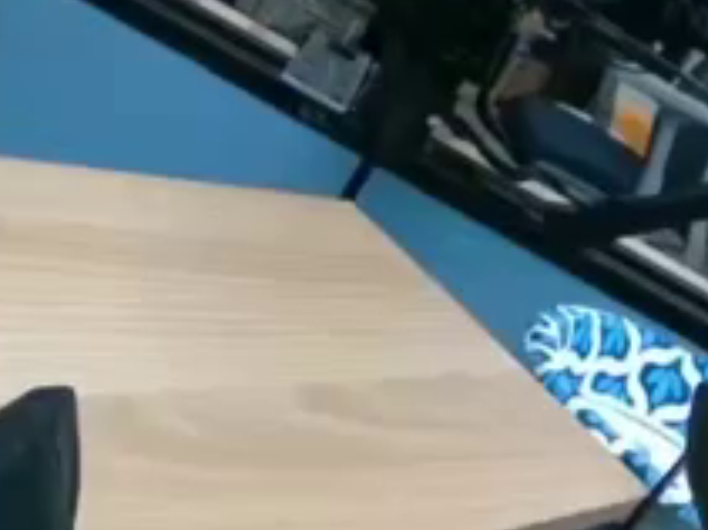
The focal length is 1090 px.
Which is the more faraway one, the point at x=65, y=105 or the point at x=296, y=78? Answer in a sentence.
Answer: Seen from the camera, of the point at x=65, y=105 and the point at x=296, y=78 the further one is the point at x=296, y=78.
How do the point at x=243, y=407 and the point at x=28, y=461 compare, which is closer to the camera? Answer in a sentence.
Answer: Between the point at x=243, y=407 and the point at x=28, y=461, the one closer to the camera is the point at x=28, y=461.
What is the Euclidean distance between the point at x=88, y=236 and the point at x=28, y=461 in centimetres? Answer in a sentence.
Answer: Between the point at x=88, y=236 and the point at x=28, y=461, the distance is 29.6 centimeters.
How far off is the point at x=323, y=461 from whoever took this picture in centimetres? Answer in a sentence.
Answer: The distance between the lens and the point at x=323, y=461 is 33.6 centimeters.
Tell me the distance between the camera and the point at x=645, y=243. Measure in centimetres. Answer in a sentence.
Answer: The camera is separated from the point at x=645, y=243 by 83.2 centimeters.
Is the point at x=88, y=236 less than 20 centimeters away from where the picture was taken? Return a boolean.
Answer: False
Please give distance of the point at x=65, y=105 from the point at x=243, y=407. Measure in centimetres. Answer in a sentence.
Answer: The distance separating the point at x=65, y=105 and the point at x=243, y=407 is roughly 29.3 centimeters.
